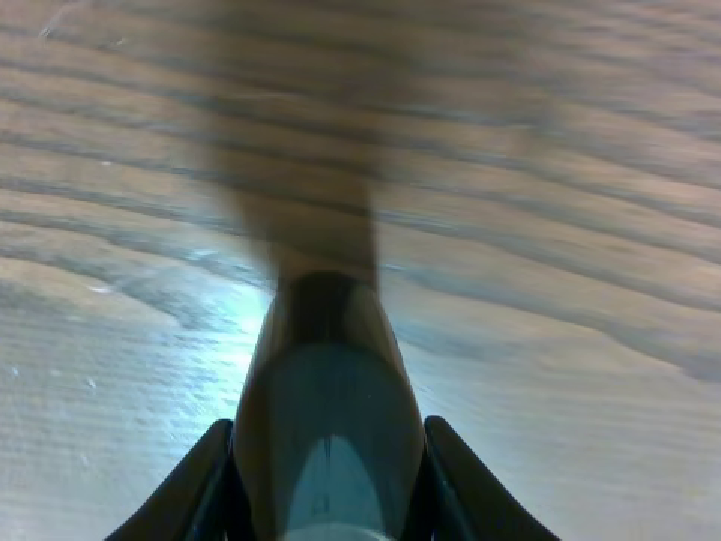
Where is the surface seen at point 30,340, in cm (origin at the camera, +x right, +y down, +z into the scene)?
(-10.4, 2.2, 14.4)

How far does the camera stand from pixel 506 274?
0.153 metres

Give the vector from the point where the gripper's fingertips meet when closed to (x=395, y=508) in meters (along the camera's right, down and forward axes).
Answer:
(0.015, 0.001, -0.022)

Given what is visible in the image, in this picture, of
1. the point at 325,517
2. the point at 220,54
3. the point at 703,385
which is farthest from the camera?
the point at 703,385

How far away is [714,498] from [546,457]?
0.212 ft

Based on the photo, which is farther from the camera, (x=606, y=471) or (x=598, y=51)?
(x=606, y=471)

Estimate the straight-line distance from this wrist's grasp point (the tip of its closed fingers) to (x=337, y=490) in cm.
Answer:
2.5

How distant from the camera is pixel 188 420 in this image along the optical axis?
6.16 inches

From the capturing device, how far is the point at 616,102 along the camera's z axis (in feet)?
0.467

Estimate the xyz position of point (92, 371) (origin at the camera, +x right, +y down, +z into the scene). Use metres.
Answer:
(-0.086, 0.033, 0.149)

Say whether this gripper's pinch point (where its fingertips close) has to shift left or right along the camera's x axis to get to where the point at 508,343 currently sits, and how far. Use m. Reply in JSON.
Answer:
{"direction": "right", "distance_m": 0.056}

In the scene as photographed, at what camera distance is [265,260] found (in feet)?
0.476

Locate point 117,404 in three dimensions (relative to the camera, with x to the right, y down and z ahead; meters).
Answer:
(-0.080, 0.044, 0.153)

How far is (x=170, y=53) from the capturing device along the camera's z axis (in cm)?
12.8

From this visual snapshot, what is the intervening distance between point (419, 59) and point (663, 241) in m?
0.092

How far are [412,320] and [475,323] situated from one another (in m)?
0.020

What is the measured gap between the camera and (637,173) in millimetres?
149

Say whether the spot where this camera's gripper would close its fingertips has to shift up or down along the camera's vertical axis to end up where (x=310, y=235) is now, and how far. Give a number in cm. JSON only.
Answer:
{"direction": "up", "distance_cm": 4.4}

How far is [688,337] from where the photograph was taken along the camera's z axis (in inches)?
6.49

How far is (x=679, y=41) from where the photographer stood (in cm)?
14.0

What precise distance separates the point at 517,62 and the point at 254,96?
0.073 metres

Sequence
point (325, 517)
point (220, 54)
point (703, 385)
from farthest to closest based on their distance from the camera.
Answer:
1. point (703, 385)
2. point (220, 54)
3. point (325, 517)

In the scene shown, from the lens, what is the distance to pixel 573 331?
0.526ft

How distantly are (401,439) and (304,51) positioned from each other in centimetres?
10.3

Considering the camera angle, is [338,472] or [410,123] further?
[410,123]

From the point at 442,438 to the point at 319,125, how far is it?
90mm

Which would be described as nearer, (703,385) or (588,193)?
(588,193)
